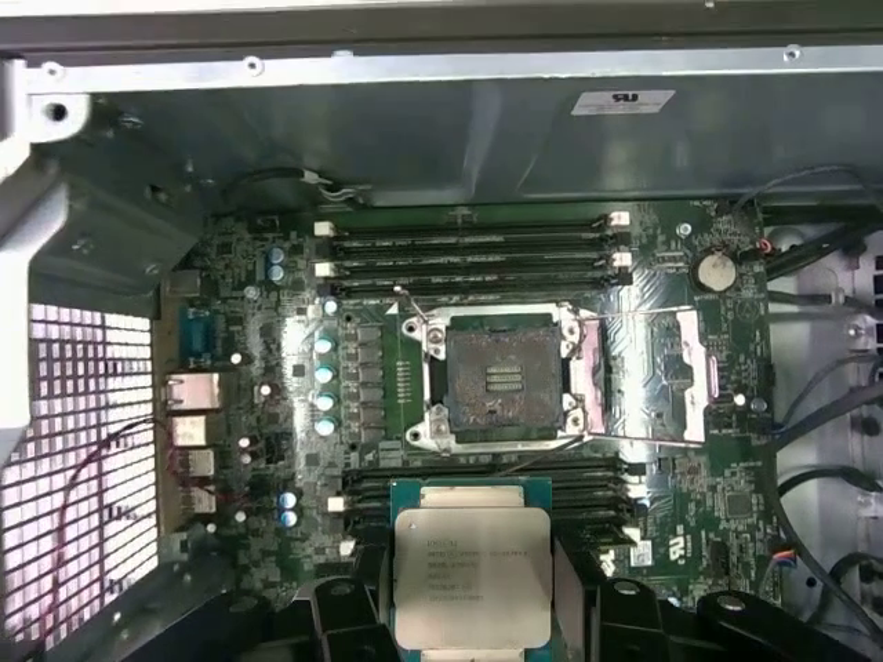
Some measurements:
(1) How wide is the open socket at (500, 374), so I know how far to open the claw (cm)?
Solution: About 9.2 cm
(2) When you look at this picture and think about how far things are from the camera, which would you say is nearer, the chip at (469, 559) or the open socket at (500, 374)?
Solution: The chip
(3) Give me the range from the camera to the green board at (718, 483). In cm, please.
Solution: About 28.7 cm
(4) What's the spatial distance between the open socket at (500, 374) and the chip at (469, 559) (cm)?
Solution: About 14.1 cm
